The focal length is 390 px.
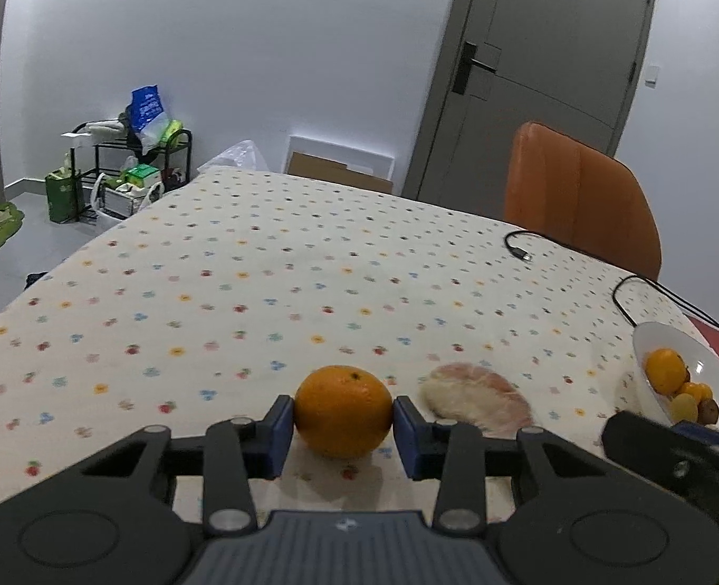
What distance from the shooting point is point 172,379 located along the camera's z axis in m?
0.178

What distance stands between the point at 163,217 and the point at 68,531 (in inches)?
12.67

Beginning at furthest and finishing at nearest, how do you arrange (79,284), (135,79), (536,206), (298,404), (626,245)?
(135,79) → (626,245) → (536,206) → (79,284) → (298,404)

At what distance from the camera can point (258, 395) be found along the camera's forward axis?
0.185 metres

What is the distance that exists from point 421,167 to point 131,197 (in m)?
1.207

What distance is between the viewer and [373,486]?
0.512 ft

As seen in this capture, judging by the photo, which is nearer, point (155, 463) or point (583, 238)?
point (155, 463)

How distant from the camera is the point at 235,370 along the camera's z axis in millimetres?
195

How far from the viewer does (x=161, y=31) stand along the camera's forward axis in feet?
4.431

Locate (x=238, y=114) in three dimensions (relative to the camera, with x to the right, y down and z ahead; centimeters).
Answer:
(-52.9, -79.8, 156.5)

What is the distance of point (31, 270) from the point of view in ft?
4.270

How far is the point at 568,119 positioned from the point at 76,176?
2.357 meters

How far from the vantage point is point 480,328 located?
0.282m

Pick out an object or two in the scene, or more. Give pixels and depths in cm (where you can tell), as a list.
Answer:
- cluttered rack (128, 171): 139.0 cm
- orange chair (582, 200): 65.8 cm
- black cable (616, 291)
- peeled pomelo segment (477, 402): 19.4 cm

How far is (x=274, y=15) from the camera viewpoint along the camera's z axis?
4.345 feet

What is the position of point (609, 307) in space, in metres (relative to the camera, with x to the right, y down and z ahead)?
(0.281, 0.013, 0.376)

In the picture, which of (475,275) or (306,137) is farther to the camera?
(306,137)

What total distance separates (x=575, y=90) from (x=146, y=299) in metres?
1.791
